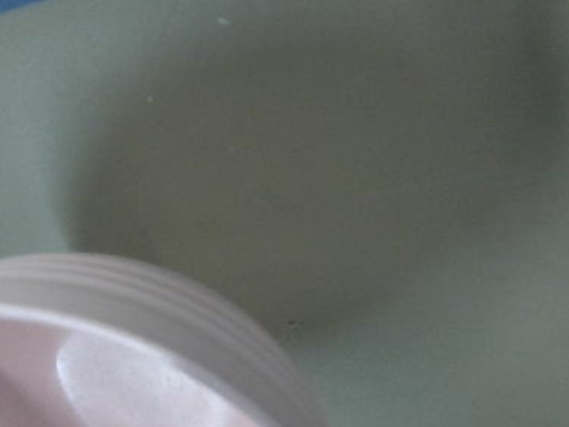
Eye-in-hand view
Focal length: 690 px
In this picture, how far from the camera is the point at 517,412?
Close to 20.8 cm.

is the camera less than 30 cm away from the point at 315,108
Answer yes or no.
yes

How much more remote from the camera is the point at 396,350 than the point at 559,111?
3.9 cm behind.

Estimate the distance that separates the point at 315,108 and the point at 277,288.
Estimated: 5.5 cm.

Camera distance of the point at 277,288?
Estimated at 20.0 cm.

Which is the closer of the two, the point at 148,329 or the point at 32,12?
The nearer one is the point at 148,329.

